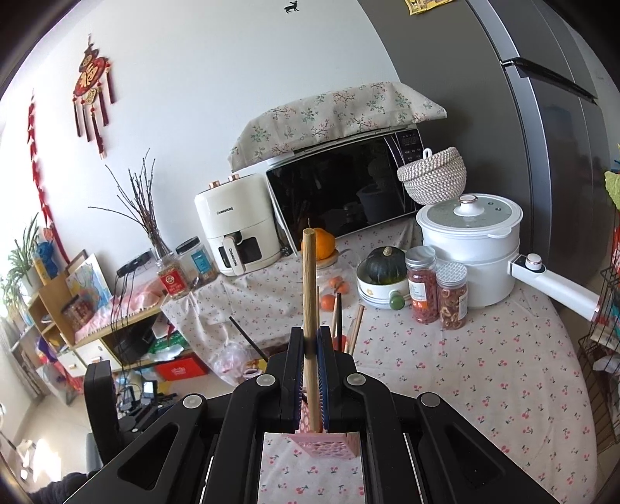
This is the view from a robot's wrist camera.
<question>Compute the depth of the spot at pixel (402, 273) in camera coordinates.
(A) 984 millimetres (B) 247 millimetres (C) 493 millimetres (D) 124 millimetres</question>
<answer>C</answer>
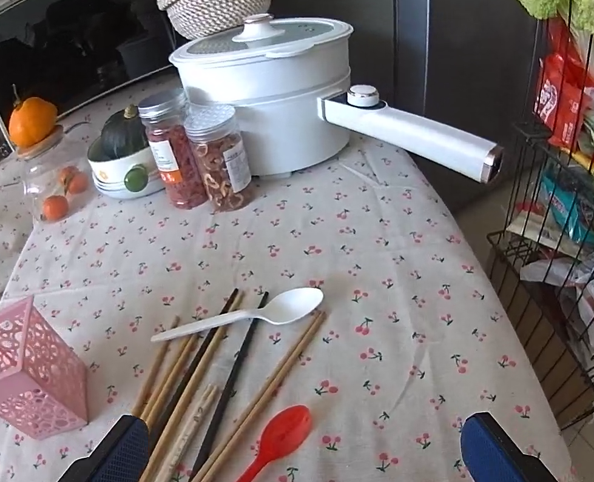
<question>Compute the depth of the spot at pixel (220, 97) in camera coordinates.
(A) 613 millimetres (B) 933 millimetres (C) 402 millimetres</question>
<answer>C</answer>
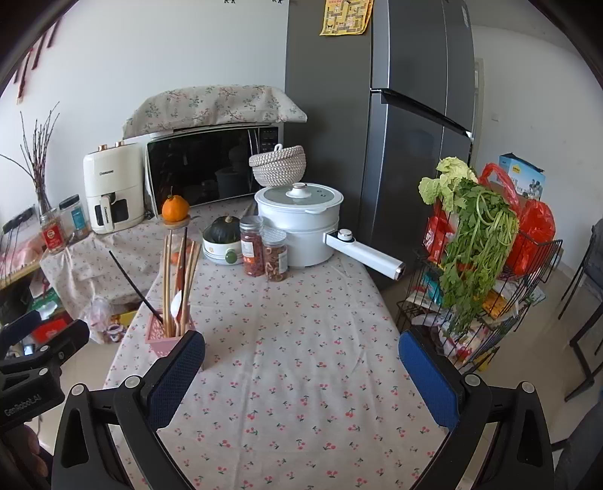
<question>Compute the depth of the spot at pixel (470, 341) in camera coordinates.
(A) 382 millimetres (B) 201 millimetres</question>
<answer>A</answer>
